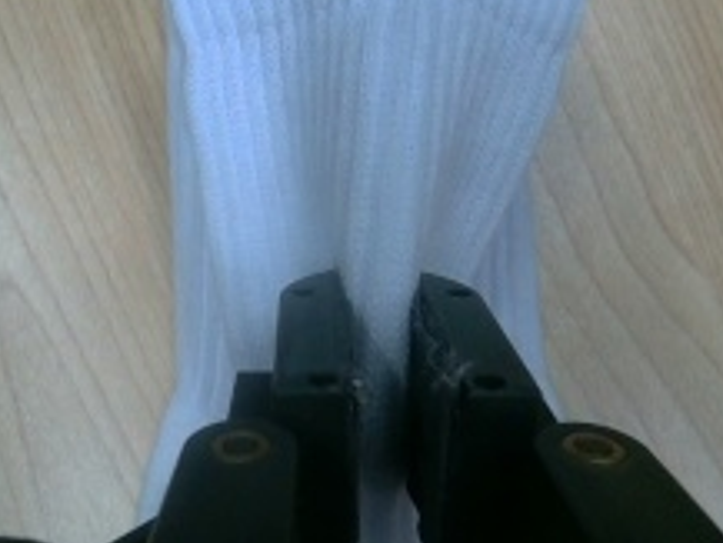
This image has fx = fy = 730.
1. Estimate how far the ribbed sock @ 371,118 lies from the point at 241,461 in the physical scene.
About 5.6 cm.
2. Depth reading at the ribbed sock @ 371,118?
About 10.5 cm.
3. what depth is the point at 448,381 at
About 8.0 cm.
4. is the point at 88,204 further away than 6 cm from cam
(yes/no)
Yes.
